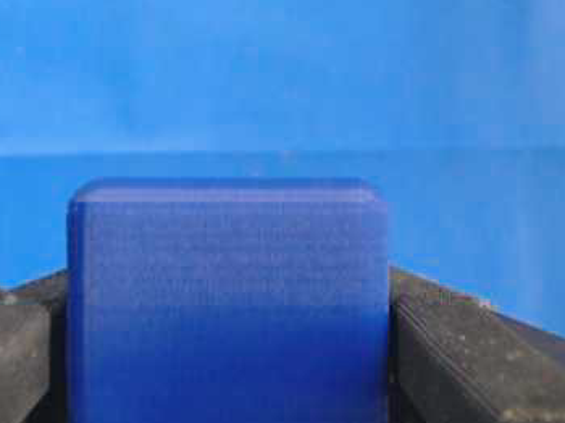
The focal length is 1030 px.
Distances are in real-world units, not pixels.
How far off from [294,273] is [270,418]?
0.02 meters

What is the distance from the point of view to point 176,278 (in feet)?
0.44

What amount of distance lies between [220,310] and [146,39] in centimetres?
26.2

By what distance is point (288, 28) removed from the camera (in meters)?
0.38

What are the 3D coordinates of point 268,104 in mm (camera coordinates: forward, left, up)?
(382, 5, 40)

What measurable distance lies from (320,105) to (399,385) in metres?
0.25

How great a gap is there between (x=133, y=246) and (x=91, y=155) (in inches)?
9.81

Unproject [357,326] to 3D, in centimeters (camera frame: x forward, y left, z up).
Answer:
(13.6, -1.0, -1.5)

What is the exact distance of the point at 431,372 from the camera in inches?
4.84

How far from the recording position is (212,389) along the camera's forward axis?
13.4 cm

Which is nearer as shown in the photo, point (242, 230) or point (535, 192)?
point (242, 230)

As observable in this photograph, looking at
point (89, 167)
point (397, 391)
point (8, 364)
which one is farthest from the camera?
point (89, 167)

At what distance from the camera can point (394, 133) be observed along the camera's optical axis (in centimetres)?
38.4

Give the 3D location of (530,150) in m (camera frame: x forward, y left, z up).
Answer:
(0.386, -0.091, 0.022)

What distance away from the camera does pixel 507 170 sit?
0.39 meters

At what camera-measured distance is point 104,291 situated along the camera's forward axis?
13.3 centimetres

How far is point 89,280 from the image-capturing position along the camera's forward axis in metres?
0.13

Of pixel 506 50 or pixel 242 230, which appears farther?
pixel 506 50

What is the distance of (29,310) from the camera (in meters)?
0.13

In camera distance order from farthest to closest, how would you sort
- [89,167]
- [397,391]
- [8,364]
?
1. [89,167]
2. [397,391]
3. [8,364]

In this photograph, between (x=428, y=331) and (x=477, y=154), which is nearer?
(x=428, y=331)
